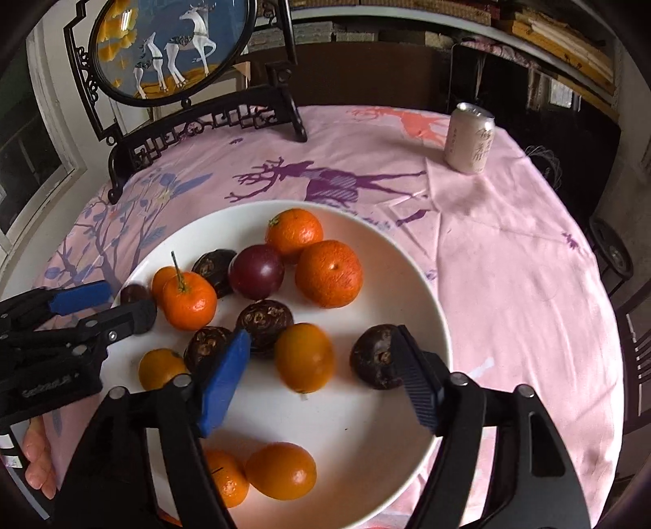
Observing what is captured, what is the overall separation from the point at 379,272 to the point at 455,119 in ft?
0.808

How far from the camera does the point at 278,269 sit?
16.7cm

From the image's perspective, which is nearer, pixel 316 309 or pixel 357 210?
pixel 316 309

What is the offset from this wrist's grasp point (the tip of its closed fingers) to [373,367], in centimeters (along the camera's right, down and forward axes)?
(2.8, 2.1, 0.3)

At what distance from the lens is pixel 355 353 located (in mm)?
138

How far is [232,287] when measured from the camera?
0.168m

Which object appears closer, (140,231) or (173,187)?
(140,231)

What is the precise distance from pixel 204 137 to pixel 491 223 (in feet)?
1.685

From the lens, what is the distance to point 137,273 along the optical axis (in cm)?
17.7

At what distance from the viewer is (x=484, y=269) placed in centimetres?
18.9

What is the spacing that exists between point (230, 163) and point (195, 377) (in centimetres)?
33.7

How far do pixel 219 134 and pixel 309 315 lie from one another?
434 mm

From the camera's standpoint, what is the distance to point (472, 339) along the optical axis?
0.509ft

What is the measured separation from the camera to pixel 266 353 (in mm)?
147

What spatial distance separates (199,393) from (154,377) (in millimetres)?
90

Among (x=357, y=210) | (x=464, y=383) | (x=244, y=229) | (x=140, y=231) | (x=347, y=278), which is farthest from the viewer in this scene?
(x=140, y=231)

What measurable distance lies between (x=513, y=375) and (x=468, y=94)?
98.1 centimetres

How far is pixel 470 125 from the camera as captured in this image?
23.5 centimetres

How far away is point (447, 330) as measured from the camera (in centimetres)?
13.2

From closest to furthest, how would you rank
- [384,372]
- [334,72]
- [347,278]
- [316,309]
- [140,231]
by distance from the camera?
[384,372] < [347,278] < [316,309] < [140,231] < [334,72]

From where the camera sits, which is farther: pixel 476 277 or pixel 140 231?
pixel 140 231

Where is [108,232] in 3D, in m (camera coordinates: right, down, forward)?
(-0.334, -0.052, 0.283)

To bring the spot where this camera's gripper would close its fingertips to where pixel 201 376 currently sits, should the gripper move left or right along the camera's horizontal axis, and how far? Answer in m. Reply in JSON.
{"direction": "left", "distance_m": 0.043}

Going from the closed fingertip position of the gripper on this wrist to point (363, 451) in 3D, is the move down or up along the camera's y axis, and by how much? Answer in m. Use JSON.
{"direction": "down", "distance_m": 0.072}

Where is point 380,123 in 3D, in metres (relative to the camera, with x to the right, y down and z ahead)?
(0.106, -0.258, 0.393)

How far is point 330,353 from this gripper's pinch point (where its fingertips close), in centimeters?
1.3

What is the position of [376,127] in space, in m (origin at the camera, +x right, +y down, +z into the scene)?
(0.094, -0.240, 0.381)
